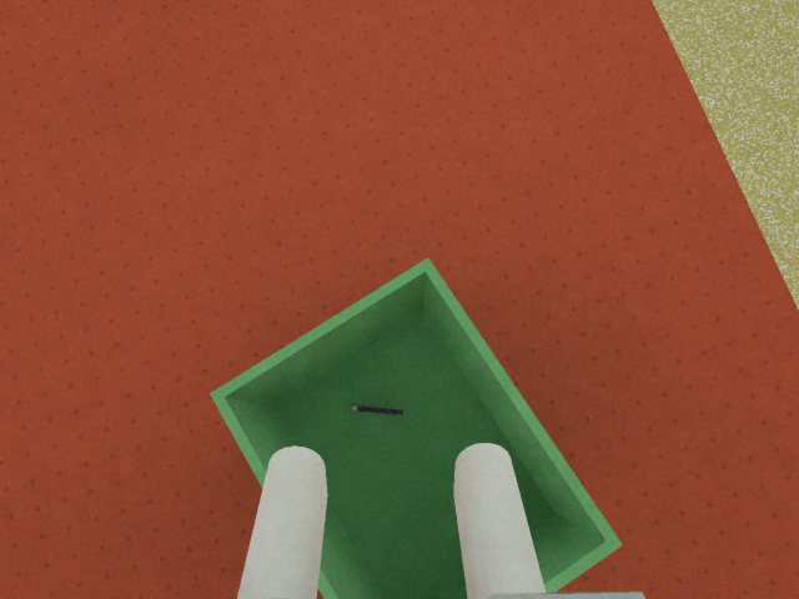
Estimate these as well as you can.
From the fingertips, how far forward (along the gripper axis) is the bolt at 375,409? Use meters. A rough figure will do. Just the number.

0.13

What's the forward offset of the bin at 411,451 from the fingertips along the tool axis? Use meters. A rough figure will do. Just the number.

0.12

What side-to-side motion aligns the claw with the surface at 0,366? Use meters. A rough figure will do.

left by 0.18

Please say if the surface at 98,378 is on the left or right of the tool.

left

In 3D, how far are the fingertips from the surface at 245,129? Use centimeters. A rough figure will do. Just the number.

24

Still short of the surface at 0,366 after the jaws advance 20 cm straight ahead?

no

